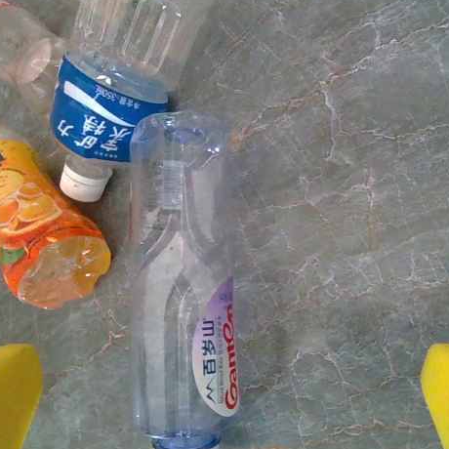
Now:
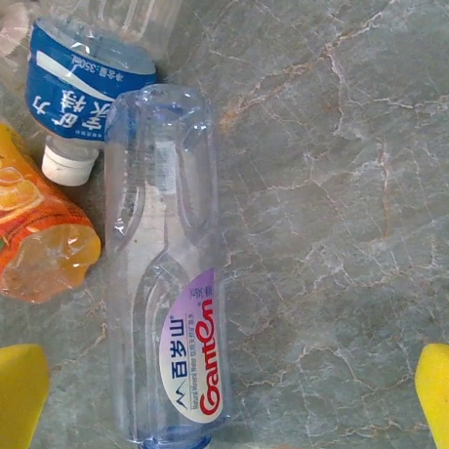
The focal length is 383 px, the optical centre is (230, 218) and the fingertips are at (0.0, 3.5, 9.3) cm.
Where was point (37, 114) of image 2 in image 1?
[61, 136]
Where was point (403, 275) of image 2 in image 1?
[386, 286]
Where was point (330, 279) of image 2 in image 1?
[321, 289]
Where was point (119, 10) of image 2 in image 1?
[140, 48]
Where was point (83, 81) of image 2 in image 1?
[104, 108]
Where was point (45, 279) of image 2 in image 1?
[58, 287]
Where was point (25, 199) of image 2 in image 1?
[45, 212]
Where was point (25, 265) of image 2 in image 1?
[42, 273]
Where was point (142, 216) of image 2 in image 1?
[166, 229]
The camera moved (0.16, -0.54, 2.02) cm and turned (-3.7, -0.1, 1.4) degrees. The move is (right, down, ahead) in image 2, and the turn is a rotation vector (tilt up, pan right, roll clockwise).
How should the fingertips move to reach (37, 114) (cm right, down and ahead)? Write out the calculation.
In image 1: (61, 136)
Lens distortion: small
With the camera's turn undone = (61, 136) rotated by (3.7, 0.1, -1.4) degrees = (57, 114)
Disparity in x = 57 - 37 = 20 px
Pixels from centre = 57 - 230 = -173 px
Depth = (focal length * move right - pixels from centre * move ahead) / disparity = (383 * 0.16 - (-173) * 2.02) / 20 = (61.28 - (-349.46)) / 20 = 410.74 / 20 = 20.5 cm
Right of the camera = (x - centre x) * depth / focal length = (37 - 230) * 20.5 / 383 = -10.3 cm
Down from the camera = (y - centre y) * depth / focal length = (114 - 218) * 20.5 / 383 = -5.6 cm
From the fingertips = (right, down, depth) - fingertips = (-10.3, -5.6, 20.5) - (0.0, 3.5, 9.3) = (-10.3, -9.1, 11.2) cm
Would closing now pinch that exact spot? no
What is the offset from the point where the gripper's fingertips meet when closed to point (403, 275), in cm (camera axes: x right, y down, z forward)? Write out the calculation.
In image 1: (386, 286)
Lens distortion: small
With the camera's turn undone = (386, 286) rotated by (3.7, 0.1, -1.4) degrees = (387, 257)
Disparity in y = 257 - 275 = -18 px
Pixels from centre = 257 - 218 = 39 px
Depth = (focal length * move down - pixels from centre * move ahead) / disparity = (383 * (-0.54) - 39 * 2.02) / (-18) = (-206.82 - 78.78) / (-18) = -285.6 / (-18) = 15.9 cm
Right of the camera = (x - centre x) * depth / focal length = (403 - 230) * 15.9 / 383 = 7.2 cm
Down from the camera = (y - centre y) * depth / focal length = (275 - 218) * 15.9 / 383 = 2.4 cm
From the fingertips = (right, down, depth) - fingertips = (7.2, 2.4, 15.9) - (0.0, 3.5, 9.3) = (7.2, -1.1, 6.6) cm
Would closing now pinch that exact spot? no
